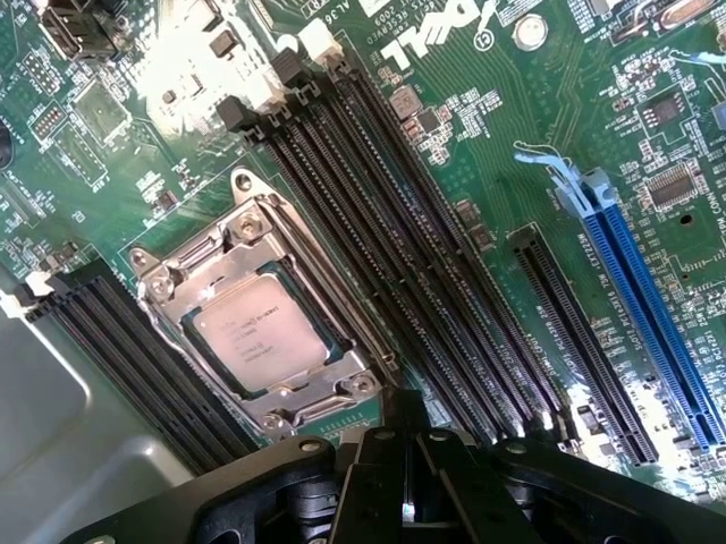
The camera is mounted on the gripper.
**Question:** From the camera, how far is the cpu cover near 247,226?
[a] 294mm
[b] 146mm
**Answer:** b

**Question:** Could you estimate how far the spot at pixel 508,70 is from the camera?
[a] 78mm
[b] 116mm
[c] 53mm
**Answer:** b

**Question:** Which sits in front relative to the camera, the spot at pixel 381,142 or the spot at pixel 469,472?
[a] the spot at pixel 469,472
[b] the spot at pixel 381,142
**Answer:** a

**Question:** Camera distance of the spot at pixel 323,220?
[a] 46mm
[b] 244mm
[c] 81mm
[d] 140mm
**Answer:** d

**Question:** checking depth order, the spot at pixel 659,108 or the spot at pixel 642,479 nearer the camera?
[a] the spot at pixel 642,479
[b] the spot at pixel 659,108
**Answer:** b

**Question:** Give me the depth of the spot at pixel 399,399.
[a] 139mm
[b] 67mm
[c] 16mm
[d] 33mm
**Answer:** a

